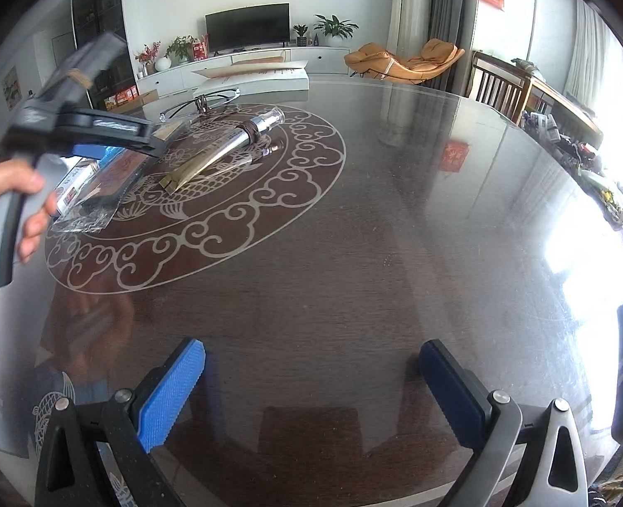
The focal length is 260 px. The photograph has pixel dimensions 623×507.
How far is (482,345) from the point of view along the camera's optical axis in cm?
11.4

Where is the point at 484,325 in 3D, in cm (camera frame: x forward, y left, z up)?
(12.1, -10.2, -4.1)

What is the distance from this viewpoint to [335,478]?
77 mm

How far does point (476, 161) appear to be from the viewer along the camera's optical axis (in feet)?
0.809

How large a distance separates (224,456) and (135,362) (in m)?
0.070

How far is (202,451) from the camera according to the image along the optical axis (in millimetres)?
82

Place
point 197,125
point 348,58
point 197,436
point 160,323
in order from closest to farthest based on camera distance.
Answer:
point 197,436 < point 160,323 < point 197,125 < point 348,58

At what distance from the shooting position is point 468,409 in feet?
0.200

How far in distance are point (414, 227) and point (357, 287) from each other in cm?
6.7

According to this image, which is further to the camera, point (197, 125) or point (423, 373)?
point (197, 125)

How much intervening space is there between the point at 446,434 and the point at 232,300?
131 mm

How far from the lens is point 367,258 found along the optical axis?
0.152 meters

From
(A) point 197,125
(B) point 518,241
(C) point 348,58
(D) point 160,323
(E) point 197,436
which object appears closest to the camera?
(E) point 197,436

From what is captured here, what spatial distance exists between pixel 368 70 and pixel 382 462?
216.2 cm

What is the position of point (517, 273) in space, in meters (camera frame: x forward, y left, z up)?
(0.144, -0.152, -0.012)

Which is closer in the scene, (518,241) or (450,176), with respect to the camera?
(518,241)

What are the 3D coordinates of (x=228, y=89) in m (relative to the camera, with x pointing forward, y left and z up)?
(0.341, 0.134, 0.271)

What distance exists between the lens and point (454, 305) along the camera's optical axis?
5.13 inches

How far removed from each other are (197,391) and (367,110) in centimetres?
37.4

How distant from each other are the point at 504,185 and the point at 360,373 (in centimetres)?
25.8

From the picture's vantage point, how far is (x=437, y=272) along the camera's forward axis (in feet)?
0.477

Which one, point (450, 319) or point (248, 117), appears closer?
point (450, 319)

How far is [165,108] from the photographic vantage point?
1.278ft
